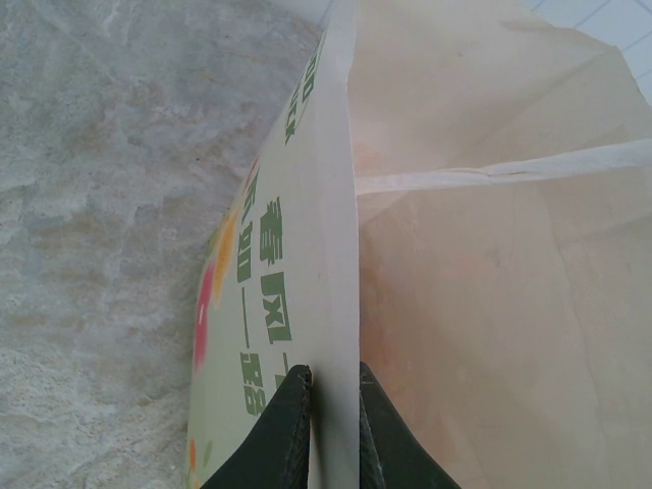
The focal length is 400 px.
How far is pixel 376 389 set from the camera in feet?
0.254

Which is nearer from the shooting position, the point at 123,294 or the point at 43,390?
the point at 43,390

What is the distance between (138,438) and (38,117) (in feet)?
0.817

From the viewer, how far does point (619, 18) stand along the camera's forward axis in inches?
18.05

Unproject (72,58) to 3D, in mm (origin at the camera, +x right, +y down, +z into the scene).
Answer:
(-209, -156, 328)

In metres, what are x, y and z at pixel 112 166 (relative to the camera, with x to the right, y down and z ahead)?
(-0.169, -0.064, 0.316)

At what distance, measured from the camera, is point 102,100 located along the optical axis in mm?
328

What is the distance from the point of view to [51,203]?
0.288 metres

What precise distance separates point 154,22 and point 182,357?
309mm

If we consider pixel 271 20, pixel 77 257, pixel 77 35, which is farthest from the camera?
pixel 271 20

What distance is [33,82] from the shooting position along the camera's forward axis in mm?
308

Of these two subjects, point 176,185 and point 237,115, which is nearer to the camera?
point 176,185

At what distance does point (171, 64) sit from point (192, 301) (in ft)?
0.729

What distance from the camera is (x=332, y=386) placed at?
0.083m

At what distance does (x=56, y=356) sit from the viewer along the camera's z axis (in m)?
0.262

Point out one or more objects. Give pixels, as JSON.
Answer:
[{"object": "paper bag", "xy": [489, 307]}]

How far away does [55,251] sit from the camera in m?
0.280

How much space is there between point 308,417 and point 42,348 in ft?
0.845
